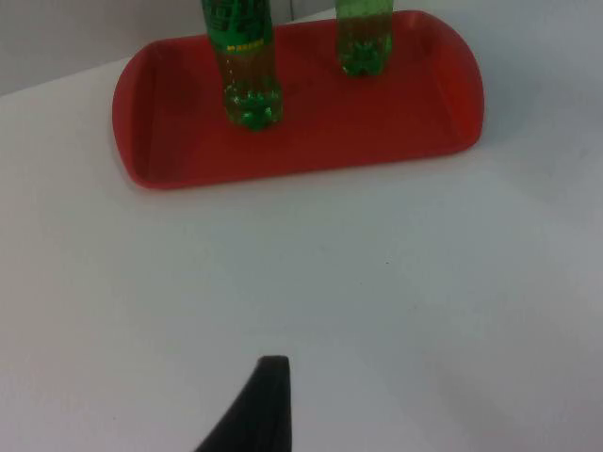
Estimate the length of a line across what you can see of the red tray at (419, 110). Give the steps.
True size ≈ 38.2 cm
Edges: (113, 121), (480, 76)
Size in pixels = √((480 - 113)² + (121 - 76)²) = 370 px
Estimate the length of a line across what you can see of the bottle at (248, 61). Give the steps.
True size ≈ 5.5 cm
Edges: (219, 66), (275, 58)
Size in pixels = √((275 - 219)² + (66 - 58)²) = 57 px
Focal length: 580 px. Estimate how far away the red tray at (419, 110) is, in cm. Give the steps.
Distance = focal length · true size / size in pixels = 580 · 38.2 / 370 = 59.9 cm
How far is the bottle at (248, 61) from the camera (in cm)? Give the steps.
Distance = focal length · true size / size in pixels = 580 · 5.5 / 57 = 56.0 cm
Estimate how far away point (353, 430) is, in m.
0.41
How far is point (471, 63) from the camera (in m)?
0.62
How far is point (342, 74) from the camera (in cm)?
66.7
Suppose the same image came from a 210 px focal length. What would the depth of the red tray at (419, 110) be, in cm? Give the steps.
Distance = focal length · true size / size in pixels = 210 · 38.2 / 370 = 21.7 cm
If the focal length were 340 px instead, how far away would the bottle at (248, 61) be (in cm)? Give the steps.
Distance = focal length · true size / size in pixels = 340 · 5.5 / 57 = 32.8 cm
